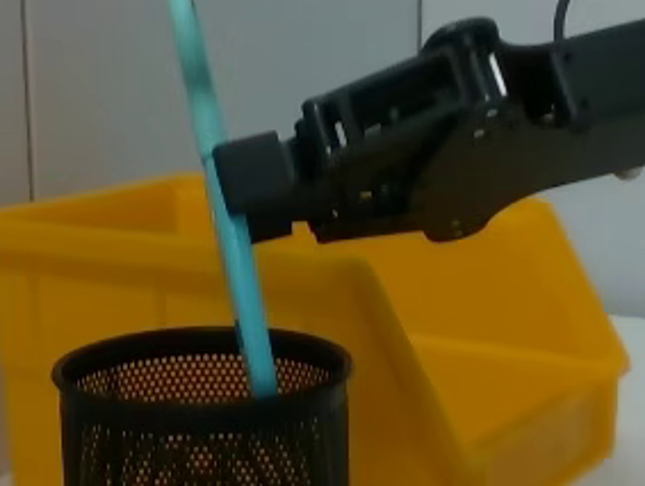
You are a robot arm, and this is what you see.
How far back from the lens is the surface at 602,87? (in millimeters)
361
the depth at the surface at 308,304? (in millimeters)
451
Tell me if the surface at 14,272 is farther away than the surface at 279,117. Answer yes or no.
no
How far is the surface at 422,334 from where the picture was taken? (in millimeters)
577
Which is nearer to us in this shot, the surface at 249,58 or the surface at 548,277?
surface at 548,277
